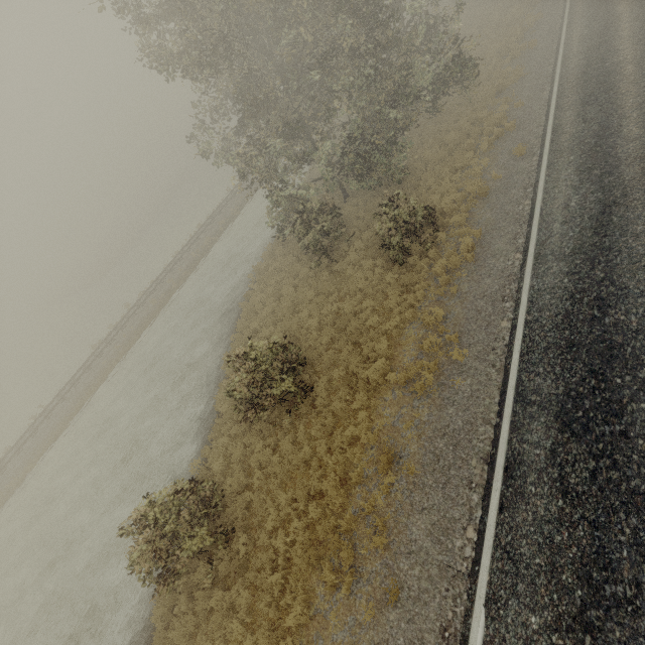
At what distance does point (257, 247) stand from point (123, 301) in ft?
73.0

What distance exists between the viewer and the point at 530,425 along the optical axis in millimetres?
7848

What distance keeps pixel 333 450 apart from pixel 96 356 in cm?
2589

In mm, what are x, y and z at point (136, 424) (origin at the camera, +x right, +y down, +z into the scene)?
(-11081, 6096, 19219)

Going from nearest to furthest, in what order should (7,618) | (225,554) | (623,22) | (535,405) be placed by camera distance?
(535,405), (225,554), (7,618), (623,22)

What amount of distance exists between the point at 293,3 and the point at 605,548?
19.3 m

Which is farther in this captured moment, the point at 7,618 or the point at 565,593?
the point at 7,618

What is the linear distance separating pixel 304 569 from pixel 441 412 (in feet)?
19.1

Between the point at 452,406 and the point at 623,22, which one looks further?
the point at 623,22

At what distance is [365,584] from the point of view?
309 inches

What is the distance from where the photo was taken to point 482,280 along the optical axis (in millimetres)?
11531

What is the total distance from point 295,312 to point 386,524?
10763 millimetres

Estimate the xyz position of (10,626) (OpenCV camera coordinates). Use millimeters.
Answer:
(-13986, 13625, 14461)

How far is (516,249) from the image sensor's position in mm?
11531

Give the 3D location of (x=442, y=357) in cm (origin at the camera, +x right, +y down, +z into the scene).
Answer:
(392, 113, 1050)

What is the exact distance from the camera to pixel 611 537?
6008 millimetres

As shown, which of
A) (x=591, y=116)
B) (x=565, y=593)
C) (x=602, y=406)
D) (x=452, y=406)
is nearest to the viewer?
(x=565, y=593)

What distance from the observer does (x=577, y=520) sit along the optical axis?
6.39m

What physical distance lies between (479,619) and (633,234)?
10.7m

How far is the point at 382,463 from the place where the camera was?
8.93m

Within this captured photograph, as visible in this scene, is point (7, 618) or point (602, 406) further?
point (7, 618)
